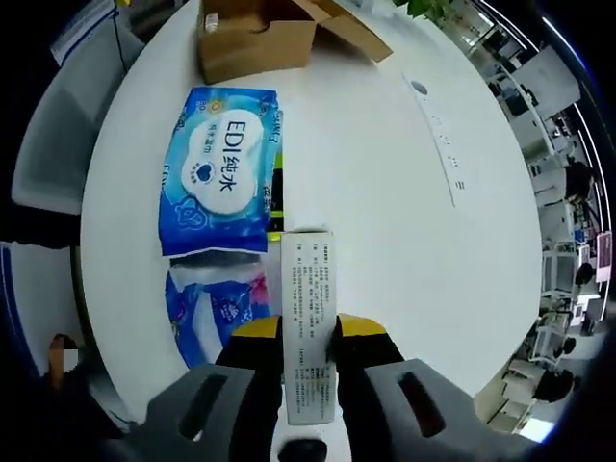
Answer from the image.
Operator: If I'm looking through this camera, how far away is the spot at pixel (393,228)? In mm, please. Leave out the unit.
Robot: 226
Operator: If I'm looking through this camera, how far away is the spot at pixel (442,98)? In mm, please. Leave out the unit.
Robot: 301
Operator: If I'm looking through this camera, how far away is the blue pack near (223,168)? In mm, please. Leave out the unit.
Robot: 166
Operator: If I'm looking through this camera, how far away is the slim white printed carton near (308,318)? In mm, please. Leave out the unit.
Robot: 92
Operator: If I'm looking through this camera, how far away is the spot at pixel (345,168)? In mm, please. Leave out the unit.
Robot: 226
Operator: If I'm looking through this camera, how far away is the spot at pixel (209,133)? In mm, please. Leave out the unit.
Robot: 166
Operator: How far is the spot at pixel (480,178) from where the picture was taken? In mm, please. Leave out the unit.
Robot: 281
